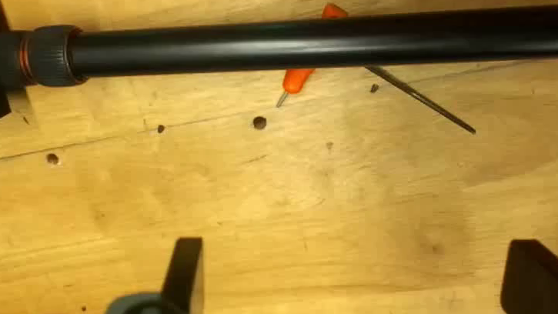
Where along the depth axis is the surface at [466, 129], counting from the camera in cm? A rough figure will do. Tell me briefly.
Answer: Around 36 cm.
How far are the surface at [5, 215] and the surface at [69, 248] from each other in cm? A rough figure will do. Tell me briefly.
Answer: Best guess: 6 cm.
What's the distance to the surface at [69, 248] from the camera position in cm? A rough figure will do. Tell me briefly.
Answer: Roughly 43 cm.
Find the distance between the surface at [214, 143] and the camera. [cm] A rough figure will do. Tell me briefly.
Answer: That's 39 cm.
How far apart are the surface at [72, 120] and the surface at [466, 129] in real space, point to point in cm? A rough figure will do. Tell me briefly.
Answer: Around 27 cm, point to point.
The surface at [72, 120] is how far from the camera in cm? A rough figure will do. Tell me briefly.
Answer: Approximately 40 cm.
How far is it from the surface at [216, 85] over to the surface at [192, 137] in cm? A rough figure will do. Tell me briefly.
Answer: That's roughly 4 cm.
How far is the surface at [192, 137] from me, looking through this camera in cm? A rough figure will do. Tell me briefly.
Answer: The camera is 39 cm from the surface at [192, 137].
